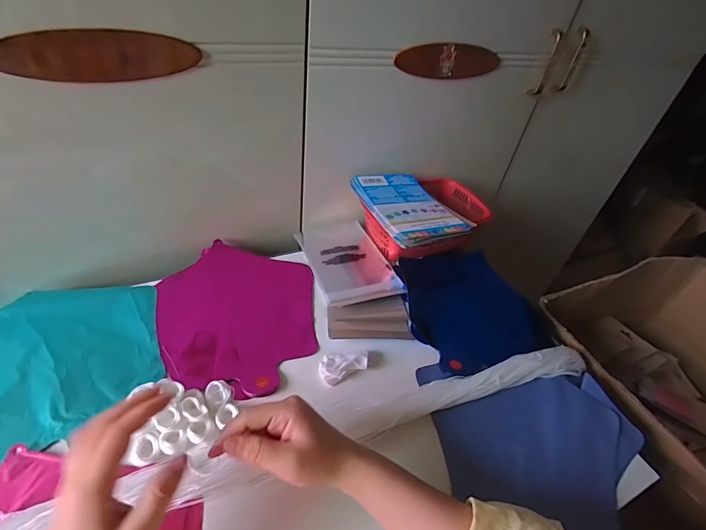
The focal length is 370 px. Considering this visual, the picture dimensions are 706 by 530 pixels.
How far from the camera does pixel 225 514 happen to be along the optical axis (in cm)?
34.4

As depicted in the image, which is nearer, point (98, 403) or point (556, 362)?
point (98, 403)

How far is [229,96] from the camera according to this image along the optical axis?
2.165ft

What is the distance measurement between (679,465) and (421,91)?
2.129ft

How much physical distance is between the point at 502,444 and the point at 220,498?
306 millimetres

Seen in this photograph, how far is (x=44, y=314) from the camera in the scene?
0.472m

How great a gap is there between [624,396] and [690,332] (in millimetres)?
624

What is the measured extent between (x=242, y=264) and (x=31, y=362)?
0.271 m

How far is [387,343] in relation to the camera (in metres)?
0.498

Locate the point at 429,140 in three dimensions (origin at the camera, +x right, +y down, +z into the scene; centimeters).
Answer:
(14.7, -23.9, 71.1)

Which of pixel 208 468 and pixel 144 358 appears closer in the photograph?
pixel 208 468

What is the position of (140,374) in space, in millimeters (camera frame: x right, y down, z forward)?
(-244, 126, 426)

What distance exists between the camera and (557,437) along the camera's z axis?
1.473ft

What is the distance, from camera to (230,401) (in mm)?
408

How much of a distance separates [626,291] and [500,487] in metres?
0.634

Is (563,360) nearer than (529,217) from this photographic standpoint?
Yes

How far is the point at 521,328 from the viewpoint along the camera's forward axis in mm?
611

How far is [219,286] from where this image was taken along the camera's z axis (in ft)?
1.756

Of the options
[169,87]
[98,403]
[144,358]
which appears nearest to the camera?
[98,403]

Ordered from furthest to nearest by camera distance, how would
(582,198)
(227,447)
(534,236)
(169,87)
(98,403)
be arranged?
1. (534,236)
2. (582,198)
3. (169,87)
4. (98,403)
5. (227,447)

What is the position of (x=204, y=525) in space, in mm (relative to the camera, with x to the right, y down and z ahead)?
(-132, 232, 331)

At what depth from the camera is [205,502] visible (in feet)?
1.119

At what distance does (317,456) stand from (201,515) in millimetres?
143
